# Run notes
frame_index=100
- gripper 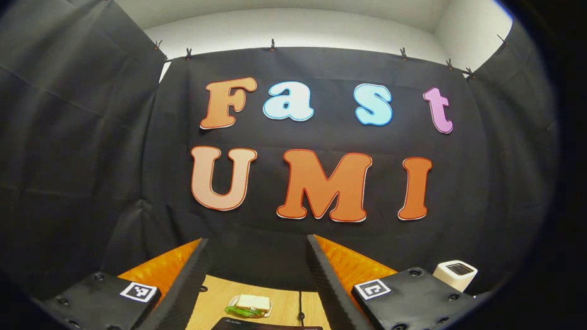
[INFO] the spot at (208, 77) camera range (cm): 97
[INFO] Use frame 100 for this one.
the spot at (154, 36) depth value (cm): 174
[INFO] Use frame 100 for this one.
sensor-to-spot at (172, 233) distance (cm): 83
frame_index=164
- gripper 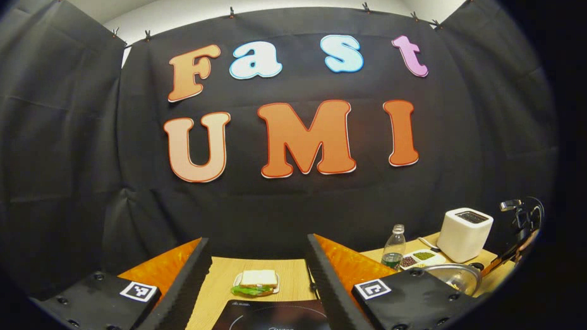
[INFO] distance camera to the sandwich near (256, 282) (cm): 50
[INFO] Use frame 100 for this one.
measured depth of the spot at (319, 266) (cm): 12
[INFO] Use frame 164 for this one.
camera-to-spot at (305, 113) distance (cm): 76
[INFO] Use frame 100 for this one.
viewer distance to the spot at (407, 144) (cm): 80
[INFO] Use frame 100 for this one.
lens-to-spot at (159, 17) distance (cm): 161
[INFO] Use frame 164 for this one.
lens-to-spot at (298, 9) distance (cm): 77
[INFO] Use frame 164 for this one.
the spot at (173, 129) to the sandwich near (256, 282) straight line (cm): 78
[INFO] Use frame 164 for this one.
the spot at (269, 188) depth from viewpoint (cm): 78
